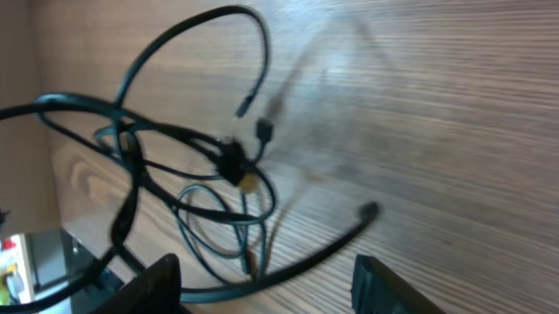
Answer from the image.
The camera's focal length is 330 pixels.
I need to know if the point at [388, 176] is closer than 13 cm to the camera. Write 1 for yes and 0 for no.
0
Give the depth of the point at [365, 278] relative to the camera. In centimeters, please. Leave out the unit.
8.9
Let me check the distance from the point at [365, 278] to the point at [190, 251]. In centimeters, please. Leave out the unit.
40.5
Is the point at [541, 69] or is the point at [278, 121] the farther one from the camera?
point at [278, 121]
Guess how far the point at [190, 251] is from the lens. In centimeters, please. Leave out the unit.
45.3
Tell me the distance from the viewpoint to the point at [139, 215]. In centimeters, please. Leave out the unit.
52.9
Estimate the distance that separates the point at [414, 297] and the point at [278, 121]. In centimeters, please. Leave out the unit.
25.5
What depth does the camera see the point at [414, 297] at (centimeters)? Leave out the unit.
6.9
